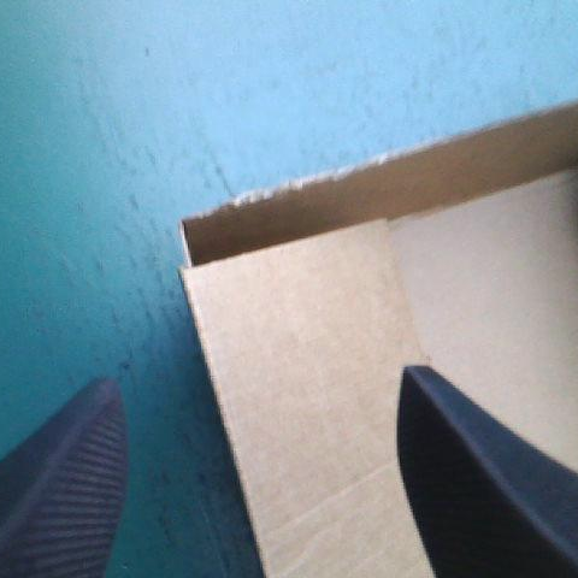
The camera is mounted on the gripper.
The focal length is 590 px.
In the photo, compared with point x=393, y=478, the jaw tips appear higher.
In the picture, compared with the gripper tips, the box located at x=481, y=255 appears higher.
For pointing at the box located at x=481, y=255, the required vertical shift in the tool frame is down.
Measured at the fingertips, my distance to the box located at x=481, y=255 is 0.222 metres.
